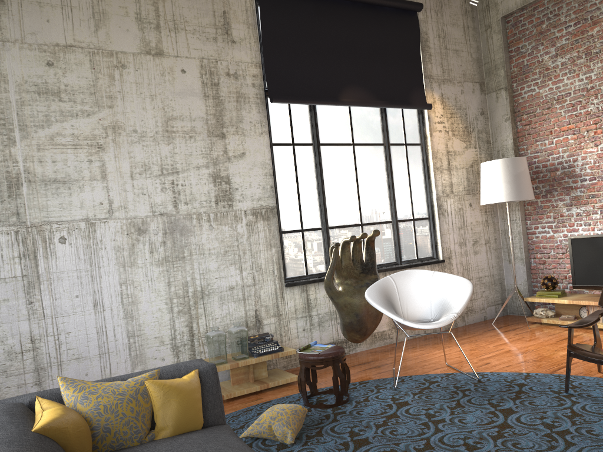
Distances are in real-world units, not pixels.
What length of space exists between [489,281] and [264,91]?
4314 millimetres

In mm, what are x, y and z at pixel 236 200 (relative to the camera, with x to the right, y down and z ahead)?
(-715, -460, 5738)

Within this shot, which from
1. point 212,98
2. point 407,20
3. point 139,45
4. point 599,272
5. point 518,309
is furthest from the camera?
point 518,309

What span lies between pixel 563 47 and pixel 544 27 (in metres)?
0.42

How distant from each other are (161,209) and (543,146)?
5.28 meters

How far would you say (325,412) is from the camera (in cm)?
439

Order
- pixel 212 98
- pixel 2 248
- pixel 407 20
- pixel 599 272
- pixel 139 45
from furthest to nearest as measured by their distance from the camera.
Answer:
pixel 407 20
pixel 599 272
pixel 212 98
pixel 139 45
pixel 2 248

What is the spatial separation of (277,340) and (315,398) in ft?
4.02

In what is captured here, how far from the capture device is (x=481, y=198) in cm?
713

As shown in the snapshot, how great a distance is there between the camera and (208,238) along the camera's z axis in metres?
5.56

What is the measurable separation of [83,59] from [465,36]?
540cm

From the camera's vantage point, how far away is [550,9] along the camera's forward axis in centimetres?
699

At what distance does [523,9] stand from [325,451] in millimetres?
6685

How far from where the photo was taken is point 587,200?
679 cm

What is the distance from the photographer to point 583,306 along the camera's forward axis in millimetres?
6613

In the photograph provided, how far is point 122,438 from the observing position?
247 centimetres

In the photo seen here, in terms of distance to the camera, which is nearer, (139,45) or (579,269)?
(139,45)

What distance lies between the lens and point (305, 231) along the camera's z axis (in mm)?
6283

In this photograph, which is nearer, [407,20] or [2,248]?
[2,248]

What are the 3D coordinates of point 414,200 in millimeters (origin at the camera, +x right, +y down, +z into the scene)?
(1561, -577, 7189)

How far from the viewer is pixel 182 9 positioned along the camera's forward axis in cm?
552

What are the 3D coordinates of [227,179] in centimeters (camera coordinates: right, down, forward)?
(-81, -69, 569)

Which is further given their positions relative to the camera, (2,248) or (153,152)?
(153,152)
